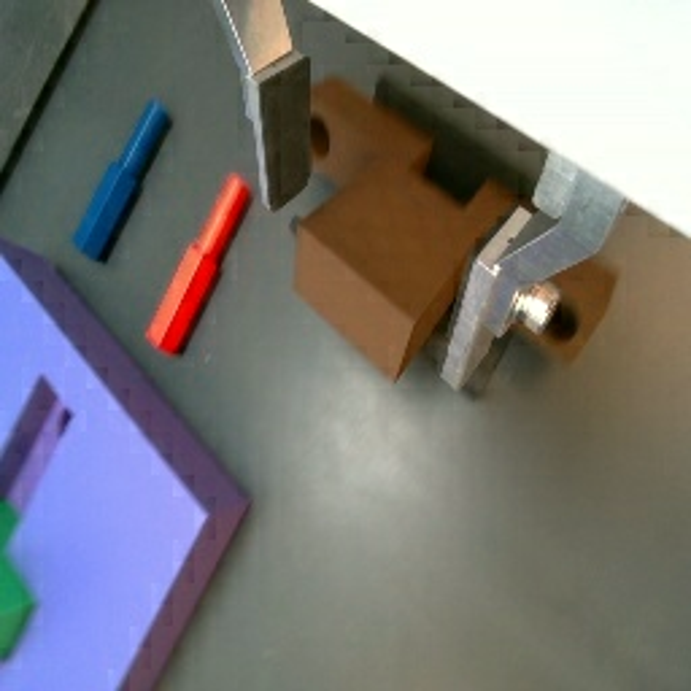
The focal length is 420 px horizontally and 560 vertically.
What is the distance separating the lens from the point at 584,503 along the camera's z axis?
223 millimetres

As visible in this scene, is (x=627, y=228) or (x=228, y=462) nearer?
(x=627, y=228)

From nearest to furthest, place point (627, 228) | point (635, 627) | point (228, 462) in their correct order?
1. point (635, 627)
2. point (627, 228)
3. point (228, 462)

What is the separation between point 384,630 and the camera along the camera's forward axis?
0.792ft

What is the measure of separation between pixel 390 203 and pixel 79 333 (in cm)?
21.3

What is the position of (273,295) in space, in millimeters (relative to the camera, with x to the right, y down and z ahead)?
(-42, -27, 284)

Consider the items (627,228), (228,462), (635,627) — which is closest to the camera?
(635,627)

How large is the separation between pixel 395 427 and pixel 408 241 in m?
0.097

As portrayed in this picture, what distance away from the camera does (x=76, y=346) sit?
26.0 centimetres

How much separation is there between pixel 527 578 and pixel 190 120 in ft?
1.059

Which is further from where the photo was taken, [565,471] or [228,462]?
[228,462]

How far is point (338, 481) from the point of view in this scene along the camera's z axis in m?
0.258

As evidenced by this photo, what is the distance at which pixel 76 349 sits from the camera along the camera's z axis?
25.6 centimetres

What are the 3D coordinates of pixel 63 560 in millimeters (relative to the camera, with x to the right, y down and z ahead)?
(-157, 91, 240)

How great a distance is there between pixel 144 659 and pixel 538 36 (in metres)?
0.278

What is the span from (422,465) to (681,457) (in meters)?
0.131

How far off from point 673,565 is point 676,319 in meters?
0.094

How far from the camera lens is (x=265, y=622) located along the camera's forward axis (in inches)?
10.23

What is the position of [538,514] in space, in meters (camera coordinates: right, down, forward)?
(0.109, 0.067, 0.228)

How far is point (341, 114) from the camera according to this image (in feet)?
0.767

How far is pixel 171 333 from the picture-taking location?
282mm

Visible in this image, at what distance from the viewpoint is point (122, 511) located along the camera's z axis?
0.766 ft

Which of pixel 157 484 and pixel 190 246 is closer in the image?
pixel 157 484
